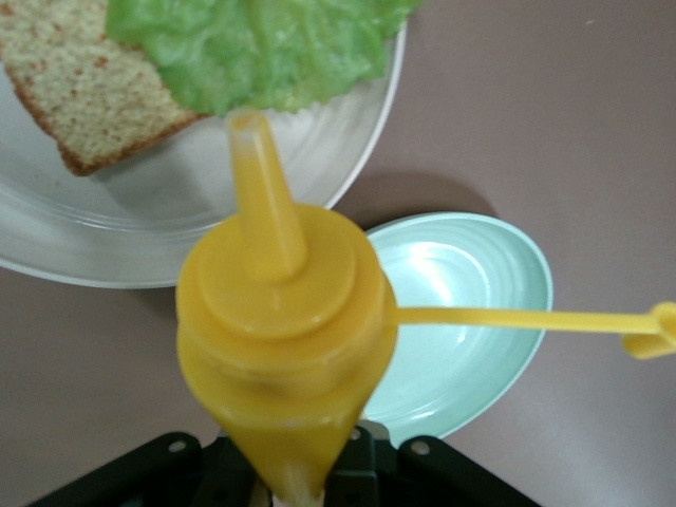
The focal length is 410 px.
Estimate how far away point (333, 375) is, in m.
0.083
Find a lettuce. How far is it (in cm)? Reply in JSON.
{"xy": [265, 43], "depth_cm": 13.8}
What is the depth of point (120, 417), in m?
0.244
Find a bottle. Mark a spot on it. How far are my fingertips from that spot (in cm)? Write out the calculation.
Where the fingertips would meet: pixel (313, 404), depth ~ 16.4 cm
Bottle: pixel (280, 338), depth ~ 7.9 cm
Forward = object depth - fingertip depth = 7.9 - 16.4 = -8.5 cm
Right of the fingertips ~ -0.1 cm
Down from the fingertips ~ -4.4 cm
Straight-line distance = sqrt(forward**2 + right**2 + down**2) = sqrt((-8.5)**2 + (-0.1)**2 + (-4.4)**2) = 9.6 cm
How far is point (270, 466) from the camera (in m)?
0.094
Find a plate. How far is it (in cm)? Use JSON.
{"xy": [212, 211], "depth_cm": 18.9}
